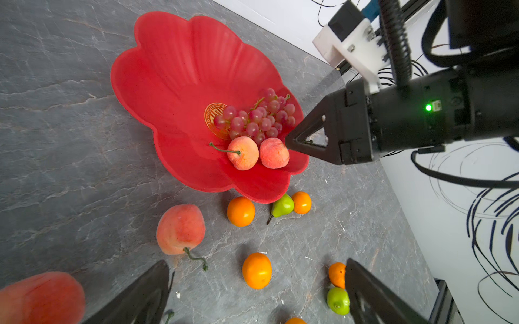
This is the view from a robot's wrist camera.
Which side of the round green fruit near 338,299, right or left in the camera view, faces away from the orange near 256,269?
right
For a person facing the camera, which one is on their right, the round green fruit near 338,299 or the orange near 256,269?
the orange
